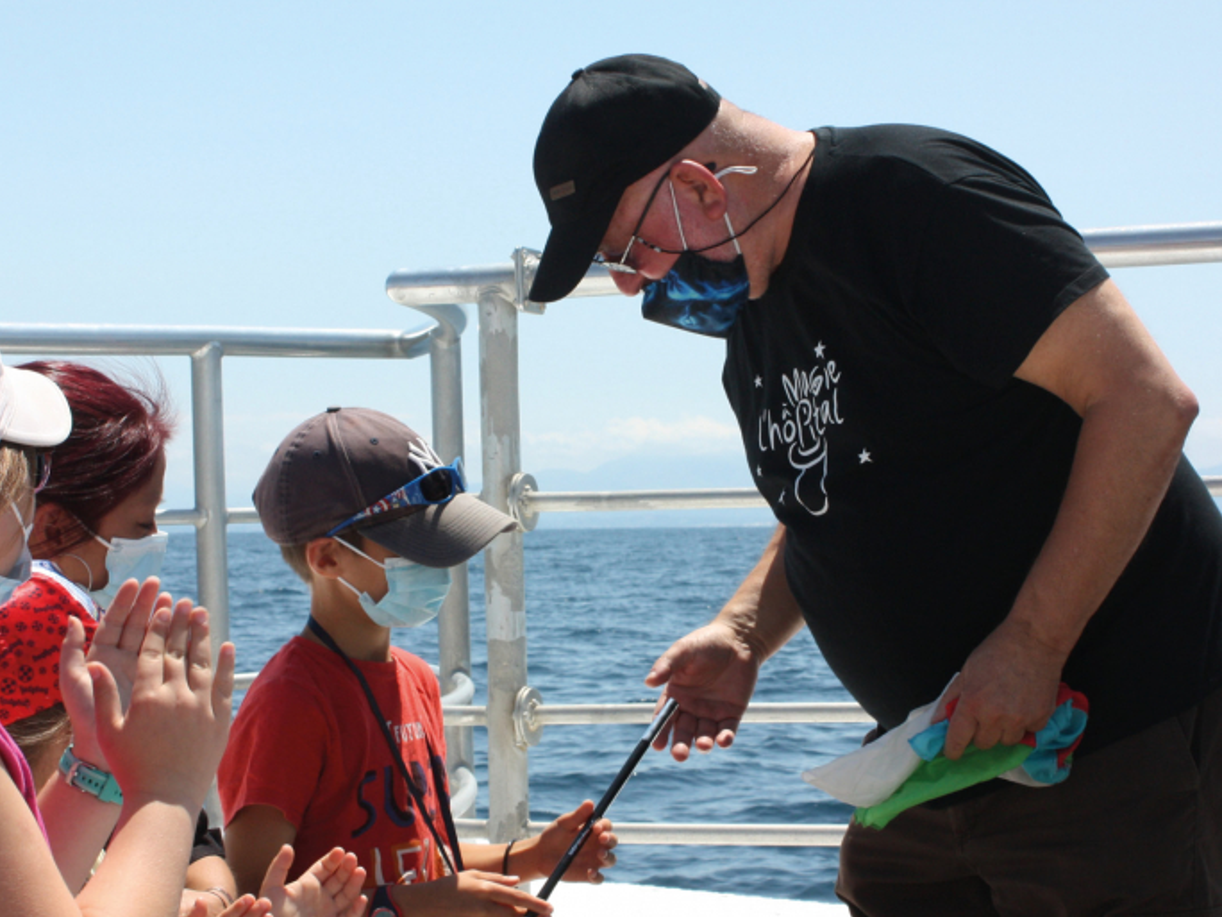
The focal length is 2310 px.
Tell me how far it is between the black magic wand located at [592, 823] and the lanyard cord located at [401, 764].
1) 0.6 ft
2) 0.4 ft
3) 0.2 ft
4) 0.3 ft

1

